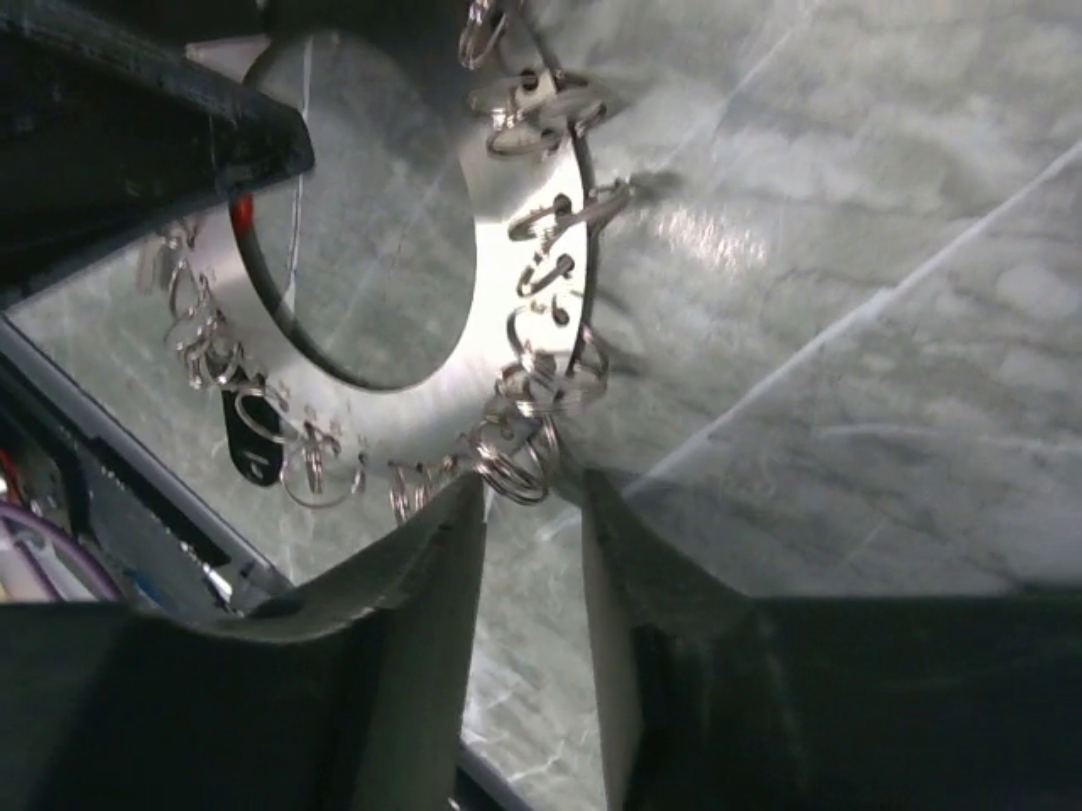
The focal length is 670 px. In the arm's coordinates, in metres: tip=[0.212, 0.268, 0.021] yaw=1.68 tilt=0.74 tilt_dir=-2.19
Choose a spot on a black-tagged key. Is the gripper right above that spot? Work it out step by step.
Black-tagged key: pixel (257, 457)
Spot straight below the gripper: (555, 466)
Error right in the image ≈ -0.124 m
Error up in the image ≈ -0.033 m
Image right, in the arm's axes = (cos(yaw), sin(yaw)) = (cos(1.68), sin(1.68)) = (-0.109, 0.994)
Image up, in the arm's axes = (-sin(yaw), cos(yaw)) = (-0.994, -0.109)
Move = error right · image right + error up · image up = -0.124 · (-0.109, 0.994) + (-0.033) · (-0.994, -0.109) = (0.046, -0.120) m
Goal = tip + move = (0.212, 0.268) + (0.046, -0.120) = (0.258, 0.148) m
Length of the move = √(0.046² + (-0.120)²) = 0.129 m
Lined up (within 0.02 m)? 0.129 ≥ 0.02, so no
